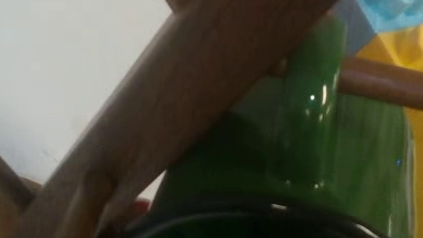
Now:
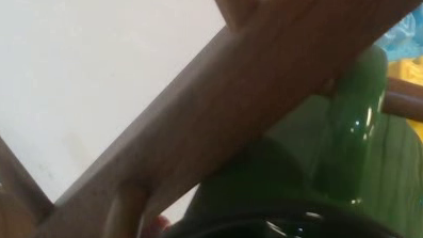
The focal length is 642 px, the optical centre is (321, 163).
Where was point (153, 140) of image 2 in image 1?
[111, 129]
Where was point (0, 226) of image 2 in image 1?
[1, 213]
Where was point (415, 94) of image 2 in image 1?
[373, 73]
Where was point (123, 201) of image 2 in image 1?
[84, 193]
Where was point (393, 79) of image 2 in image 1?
[352, 57]
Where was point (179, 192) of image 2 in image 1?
[146, 180]
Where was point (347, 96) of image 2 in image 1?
[296, 79]
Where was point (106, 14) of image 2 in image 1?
out of view
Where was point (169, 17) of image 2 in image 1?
out of view
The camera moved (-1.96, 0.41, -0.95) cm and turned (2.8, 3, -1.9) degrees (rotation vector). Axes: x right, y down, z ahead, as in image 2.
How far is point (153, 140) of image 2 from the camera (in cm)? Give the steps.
Match in image 1: (111, 129)
Lens distortion: small
Corrected for the turn = (111, 129) rotated by (-2.8, -3, 1.9) degrees = (74, 152)
Parallax in x = 74 - 153 = -79 px
Pixels from centre = 74 - 321 = -247 px
Depth = (focal length * move right - pixels from centre * move ahead) / parallax = (642 * (-1.96) - (-247) * (-0.95)) / (-79) = (-1258.32 - 234.65) / (-79) = -1492.97 / (-79) = 18.9 cm
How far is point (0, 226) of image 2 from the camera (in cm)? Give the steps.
Match in image 1: (1, 213)
Lens distortion: small
Corrected for the turn = (1, 213) rotated by (-2.8, -3, 1.9) degrees = (-46, 235)
Parallax in x = -46 - 0 = -46 px
Pixels from centre = -46 - 321 = -367 px
Depth = (focal length * move right - pixels from centre * move ahead) / parallax = (642 * (-1.96) - (-367) * (-0.95)) / (-46) = (-1258.32 - 348.65) / (-46) = -1606.97 / (-46) = 34.9 cm
